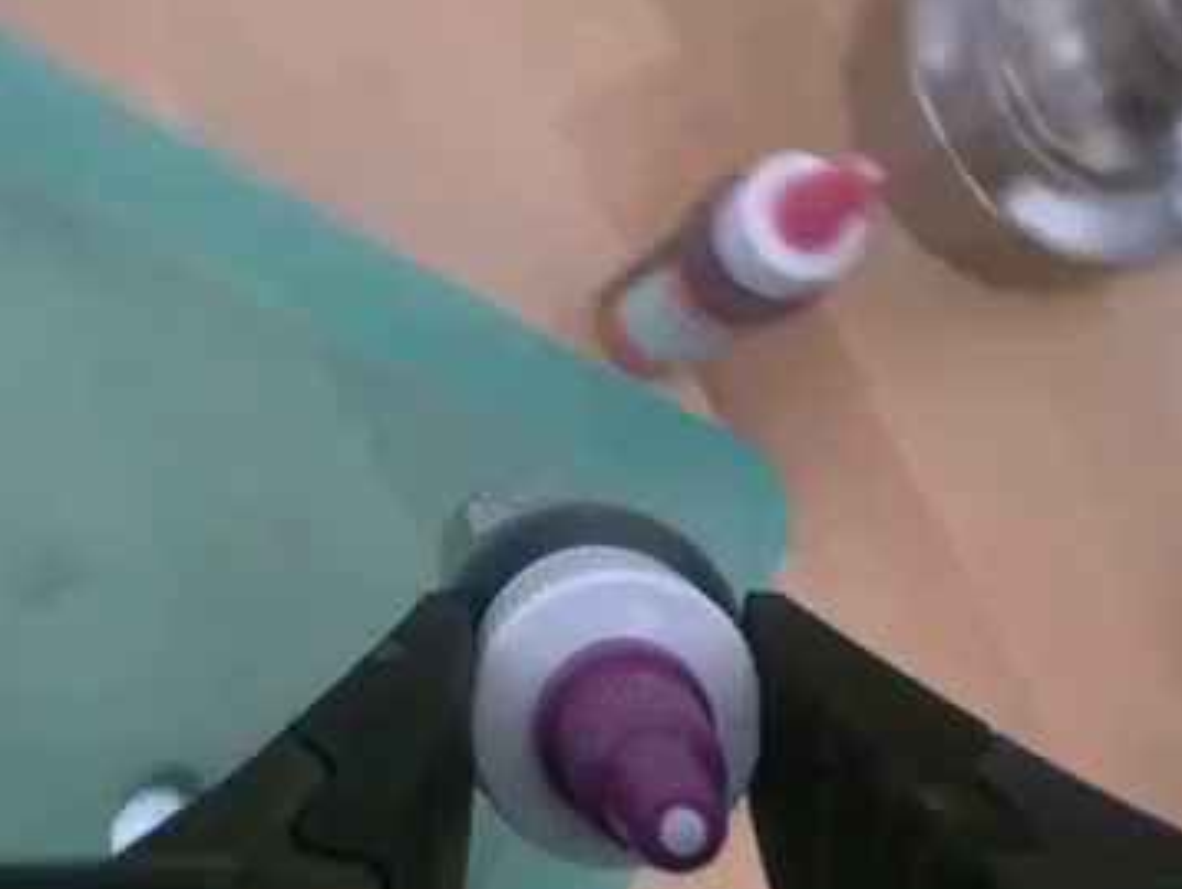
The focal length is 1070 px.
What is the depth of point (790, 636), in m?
0.091
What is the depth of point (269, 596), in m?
0.283
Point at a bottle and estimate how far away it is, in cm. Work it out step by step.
Position in the image: (767, 246)
Endpoints: (701, 208), (782, 316)
Apparent size = √((782 - 701)² + (316 - 208)²) = 135 px
True size ≈ 3.0 cm
Distance = focal length · true size / apparent size = 1070 · 3.0 / 135 = 23.8 cm
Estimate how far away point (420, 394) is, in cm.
29.7
